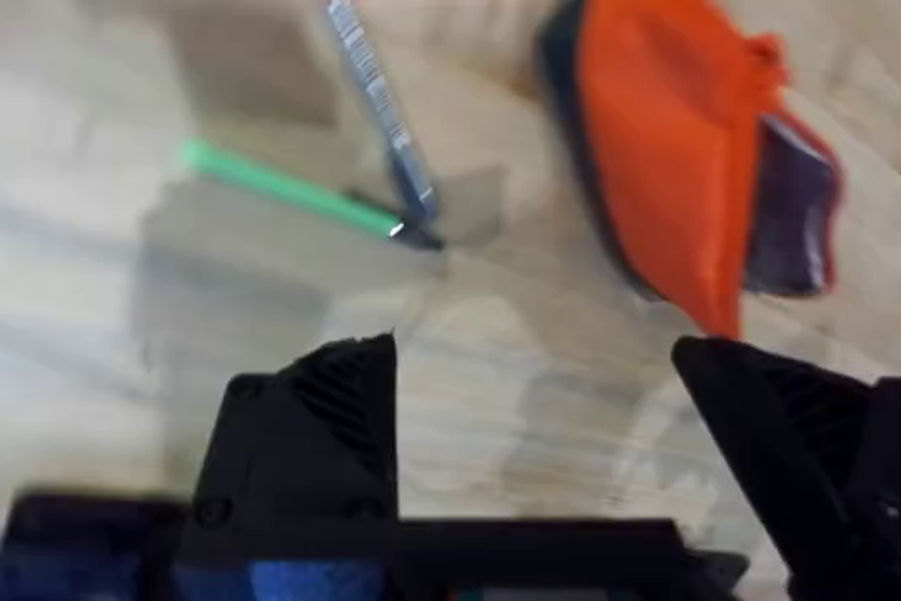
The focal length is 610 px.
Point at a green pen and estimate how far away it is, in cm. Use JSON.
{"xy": [206, 159], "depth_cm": 28.0}
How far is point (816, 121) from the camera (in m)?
0.426
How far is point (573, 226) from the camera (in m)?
0.380
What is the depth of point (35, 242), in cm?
26.8
